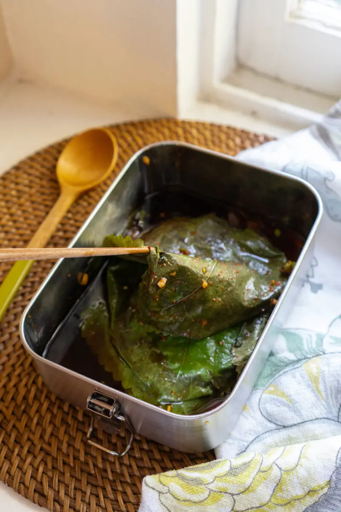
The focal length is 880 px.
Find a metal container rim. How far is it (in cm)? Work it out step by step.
Location: (95, 212)
Edge pixels: (70, 373), (291, 175)
Apparent size = sqrt((291 - 70)^2 + (373 - 175)^2) = 297 px
Real size ≈ 15.0 cm
Distance = focal length * real size / apparent size = 880 * 15.0 / 297 = 44.4 cm
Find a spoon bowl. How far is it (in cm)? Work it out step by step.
Location: (87, 159)
Edge pixels: (61, 187), (112, 133)
Apparent size = sqrt((112 - 61)^2 + (187 - 133)^2) = 74 px
Real size ≈ 4.4 cm
Distance = focal length * real size / apparent size = 880 * 4.4 / 74 = 52.3 cm
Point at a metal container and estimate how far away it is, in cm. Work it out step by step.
Location: (115, 218)
Edge pixels: (89, 441), (238, 162)
Apparent size = sqrt((238 - 89)^2 + (441 - 162)^2) = 316 px
Real size ≈ 16.6 cm
Distance = focal length * real size / apparent size = 880 * 16.6 / 316 = 46.2 cm
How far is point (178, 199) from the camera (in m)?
0.508
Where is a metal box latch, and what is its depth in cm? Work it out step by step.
Location: (109, 414)
Edge pixels: (96, 391), (122, 456)
Apparent size = sqrt((122 - 96)^2 + (456 - 391)^2) = 70 px
Real size ≈ 3.3 cm
Distance = focal length * real size / apparent size = 880 * 3.3 / 70 = 41.5 cm
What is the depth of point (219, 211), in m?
0.501
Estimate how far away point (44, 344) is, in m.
0.454
